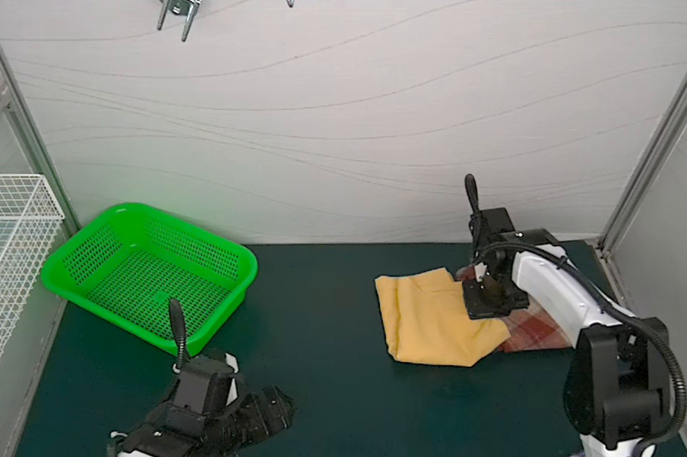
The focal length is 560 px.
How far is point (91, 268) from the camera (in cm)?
116.0
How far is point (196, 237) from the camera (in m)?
1.14
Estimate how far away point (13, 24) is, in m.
0.88
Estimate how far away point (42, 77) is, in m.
0.97
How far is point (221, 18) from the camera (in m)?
0.89
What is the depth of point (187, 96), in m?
0.99
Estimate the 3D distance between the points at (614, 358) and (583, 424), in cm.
8.7
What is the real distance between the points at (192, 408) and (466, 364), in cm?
56.6
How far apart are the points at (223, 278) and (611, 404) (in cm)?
78.0
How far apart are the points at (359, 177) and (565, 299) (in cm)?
59.0
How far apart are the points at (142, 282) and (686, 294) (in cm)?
102.5
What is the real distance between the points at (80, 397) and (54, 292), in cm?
20.5
